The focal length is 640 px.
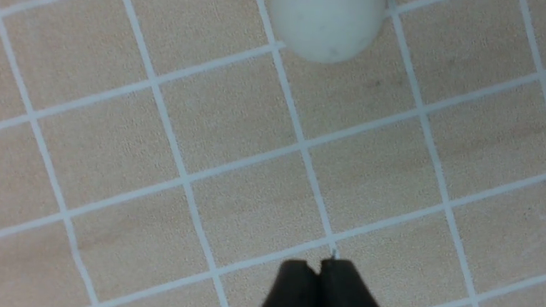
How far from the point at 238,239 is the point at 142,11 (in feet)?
0.308

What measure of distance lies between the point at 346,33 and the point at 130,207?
10.7 cm

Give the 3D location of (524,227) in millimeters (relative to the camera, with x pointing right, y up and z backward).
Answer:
(100, -29, -252)

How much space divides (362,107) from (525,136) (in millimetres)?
65

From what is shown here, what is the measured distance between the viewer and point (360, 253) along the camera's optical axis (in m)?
0.253

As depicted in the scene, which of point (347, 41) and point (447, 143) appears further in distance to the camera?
point (447, 143)

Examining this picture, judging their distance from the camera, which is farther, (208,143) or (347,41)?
(208,143)

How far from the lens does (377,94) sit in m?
0.247

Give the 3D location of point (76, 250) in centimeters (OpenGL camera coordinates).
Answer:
(-7.6, -3.7, -25.3)

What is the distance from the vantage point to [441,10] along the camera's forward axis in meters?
0.243

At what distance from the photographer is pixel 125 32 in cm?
24.4

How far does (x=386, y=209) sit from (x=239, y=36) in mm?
88

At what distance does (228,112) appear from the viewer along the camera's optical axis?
0.247 m

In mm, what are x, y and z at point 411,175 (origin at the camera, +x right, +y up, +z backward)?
(54, -9, -249)

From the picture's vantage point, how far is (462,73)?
0.804 ft

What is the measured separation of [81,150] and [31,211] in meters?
0.031

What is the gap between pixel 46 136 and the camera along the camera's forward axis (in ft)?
0.815

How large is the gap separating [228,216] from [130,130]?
5.0 cm

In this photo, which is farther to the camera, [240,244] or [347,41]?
[240,244]

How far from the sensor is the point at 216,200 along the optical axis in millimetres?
251

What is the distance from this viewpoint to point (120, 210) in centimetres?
25.1
